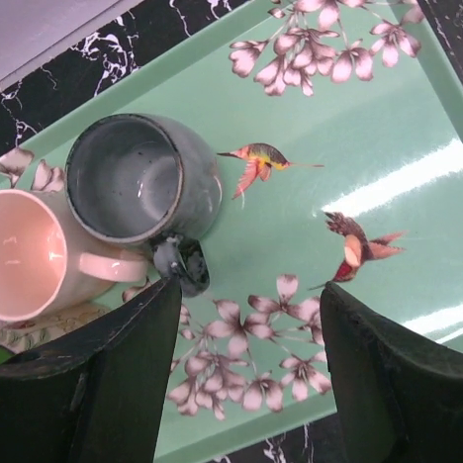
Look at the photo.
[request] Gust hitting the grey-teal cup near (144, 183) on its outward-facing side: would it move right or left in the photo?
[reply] Right
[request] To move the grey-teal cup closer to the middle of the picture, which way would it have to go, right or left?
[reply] Right
